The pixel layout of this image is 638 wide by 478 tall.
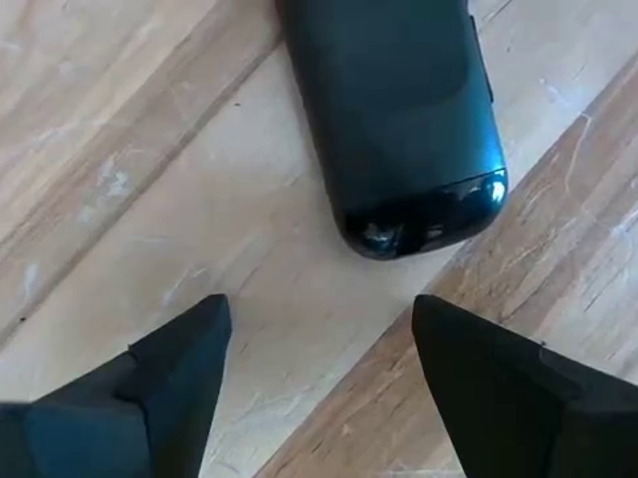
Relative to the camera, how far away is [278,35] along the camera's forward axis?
10.3 centimetres

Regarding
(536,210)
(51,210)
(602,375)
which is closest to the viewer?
(602,375)

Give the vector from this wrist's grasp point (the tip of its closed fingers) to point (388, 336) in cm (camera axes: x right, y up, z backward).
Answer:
(1.7, -0.6, -0.4)

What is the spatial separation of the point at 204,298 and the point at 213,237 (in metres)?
0.015

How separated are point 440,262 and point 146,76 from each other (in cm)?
8.6

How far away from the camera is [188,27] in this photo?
0.325 feet

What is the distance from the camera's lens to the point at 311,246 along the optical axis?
0.108 m

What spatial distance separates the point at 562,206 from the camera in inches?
4.74

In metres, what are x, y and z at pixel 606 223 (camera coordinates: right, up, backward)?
(0.078, 0.004, -0.123)

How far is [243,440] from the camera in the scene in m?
0.108

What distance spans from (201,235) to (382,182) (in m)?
0.045

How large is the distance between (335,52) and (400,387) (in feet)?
0.278

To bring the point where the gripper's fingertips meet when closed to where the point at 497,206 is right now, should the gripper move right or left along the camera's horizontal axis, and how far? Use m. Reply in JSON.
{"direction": "right", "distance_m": 0.040}

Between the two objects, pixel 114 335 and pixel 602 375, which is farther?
pixel 114 335

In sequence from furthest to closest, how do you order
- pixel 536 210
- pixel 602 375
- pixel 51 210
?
pixel 536 210 > pixel 51 210 > pixel 602 375

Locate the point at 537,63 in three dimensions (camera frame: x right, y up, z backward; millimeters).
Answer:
(57, 46, -116)

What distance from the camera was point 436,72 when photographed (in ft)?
0.319

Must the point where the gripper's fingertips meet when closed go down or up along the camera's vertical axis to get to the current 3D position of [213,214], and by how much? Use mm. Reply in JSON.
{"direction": "up", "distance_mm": 26}

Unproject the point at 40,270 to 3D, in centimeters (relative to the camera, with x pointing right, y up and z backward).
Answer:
(-6.6, -0.7, -9.6)

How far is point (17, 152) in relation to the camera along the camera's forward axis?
0.094 m

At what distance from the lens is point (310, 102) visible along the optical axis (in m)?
0.099

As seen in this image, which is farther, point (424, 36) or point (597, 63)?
point (597, 63)

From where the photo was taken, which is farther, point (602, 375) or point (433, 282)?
point (433, 282)

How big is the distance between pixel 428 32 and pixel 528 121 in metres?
0.040

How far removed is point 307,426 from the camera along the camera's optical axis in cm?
11.1

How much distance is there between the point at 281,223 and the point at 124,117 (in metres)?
0.045

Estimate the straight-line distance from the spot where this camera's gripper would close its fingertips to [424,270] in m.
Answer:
0.029
